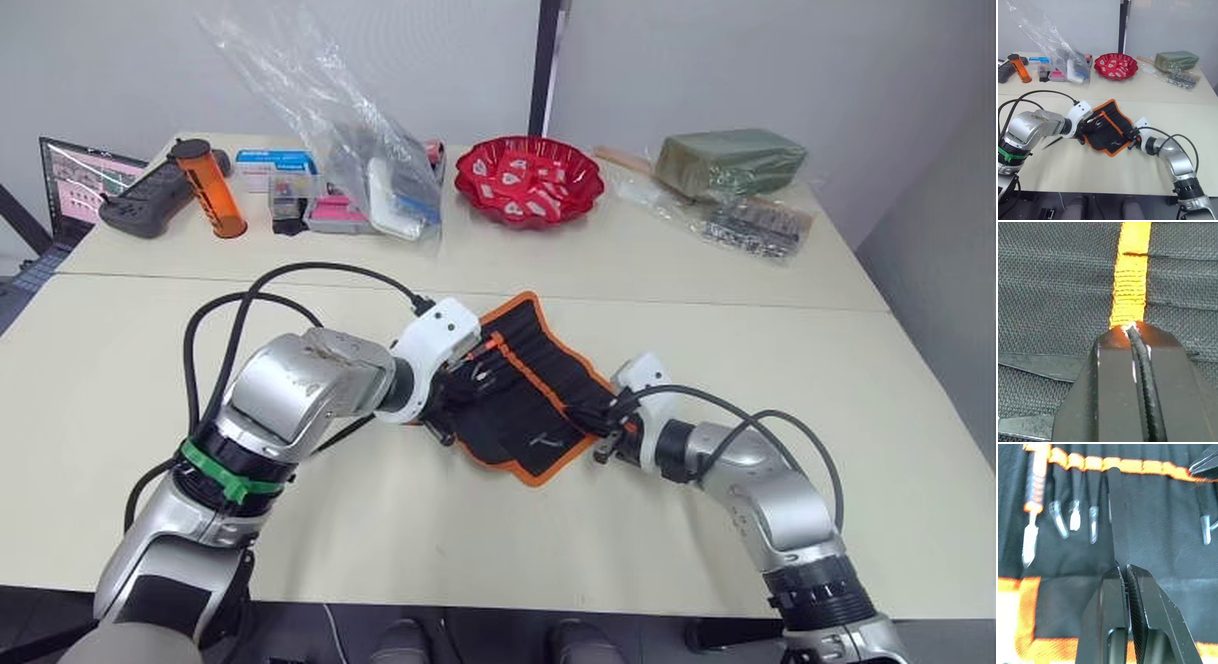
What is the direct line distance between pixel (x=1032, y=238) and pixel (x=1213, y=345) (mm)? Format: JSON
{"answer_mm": 69}
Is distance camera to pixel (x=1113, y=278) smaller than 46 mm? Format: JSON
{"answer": false}
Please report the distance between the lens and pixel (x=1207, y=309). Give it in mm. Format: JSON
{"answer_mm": 106}
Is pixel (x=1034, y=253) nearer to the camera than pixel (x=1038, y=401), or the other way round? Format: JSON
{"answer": "pixel (x=1038, y=401)"}
